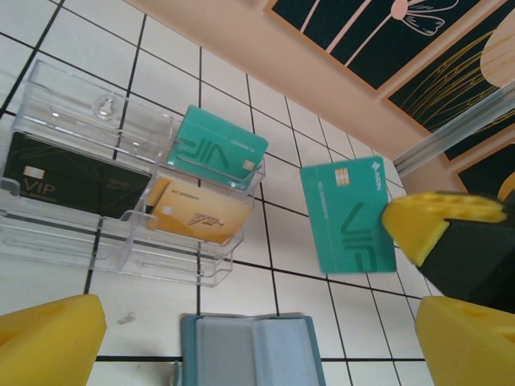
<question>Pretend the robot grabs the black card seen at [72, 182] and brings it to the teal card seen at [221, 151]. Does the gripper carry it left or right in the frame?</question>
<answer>Right</answer>
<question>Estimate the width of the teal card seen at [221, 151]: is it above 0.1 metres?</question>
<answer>No</answer>
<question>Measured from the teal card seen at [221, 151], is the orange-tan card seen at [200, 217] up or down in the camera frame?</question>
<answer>Down</answer>
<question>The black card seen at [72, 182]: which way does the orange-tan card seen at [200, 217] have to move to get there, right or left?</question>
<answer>Left</answer>
